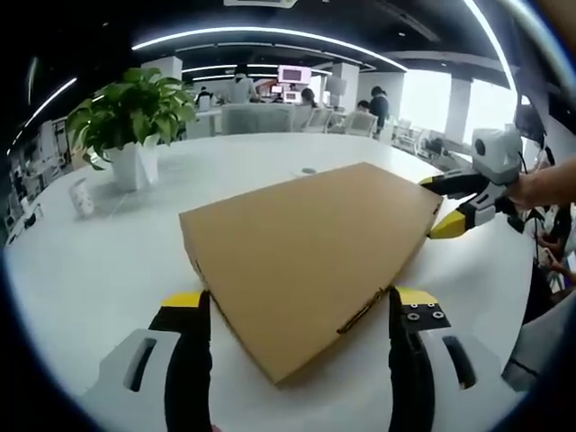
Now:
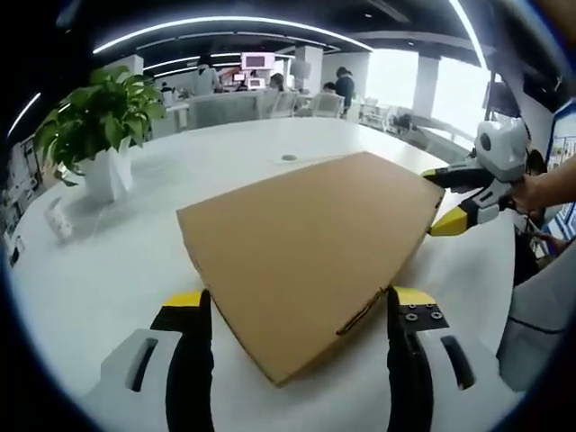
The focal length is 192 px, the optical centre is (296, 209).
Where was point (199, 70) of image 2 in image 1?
[236, 79]
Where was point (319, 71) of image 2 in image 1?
[354, 89]
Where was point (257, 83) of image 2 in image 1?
[293, 96]
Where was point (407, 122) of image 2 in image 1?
[439, 147]
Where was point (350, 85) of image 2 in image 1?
[384, 105]
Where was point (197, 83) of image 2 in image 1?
[234, 91]
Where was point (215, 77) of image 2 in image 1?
[252, 87]
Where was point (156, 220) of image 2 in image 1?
[171, 212]
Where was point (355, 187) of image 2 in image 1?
[357, 199]
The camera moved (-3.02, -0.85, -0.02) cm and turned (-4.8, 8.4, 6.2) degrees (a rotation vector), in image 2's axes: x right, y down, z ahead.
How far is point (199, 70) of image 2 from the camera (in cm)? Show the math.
Match in image 1: (236, 79)
Lens distortion: too large to triangulate
Depth ≈ 181.2 cm
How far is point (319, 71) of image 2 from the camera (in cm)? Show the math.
Match in image 1: (354, 89)
Lens distortion: too large to triangulate
Depth ≈ 509.2 cm
